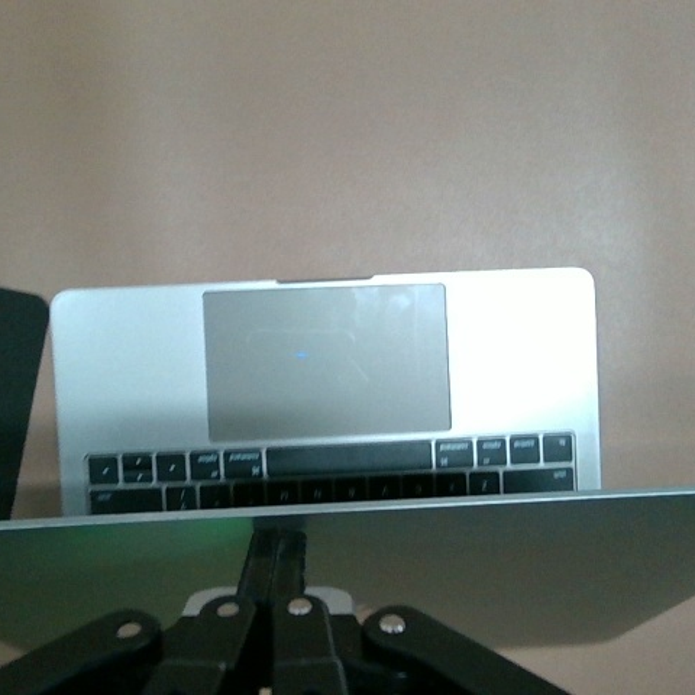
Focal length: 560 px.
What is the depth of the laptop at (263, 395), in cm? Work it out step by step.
Physical size: about 30.4 cm
Endpoints: (57, 405), (597, 381)
Apparent size = sqrt((597 - 57)^2 + (405 - 381)^2) = 541 px
Depth = focal length * physical size / apparent size = 560 * 30.4 / 541 = 31.5 cm
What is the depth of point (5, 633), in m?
0.232
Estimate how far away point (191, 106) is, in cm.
31.7
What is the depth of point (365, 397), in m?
0.314
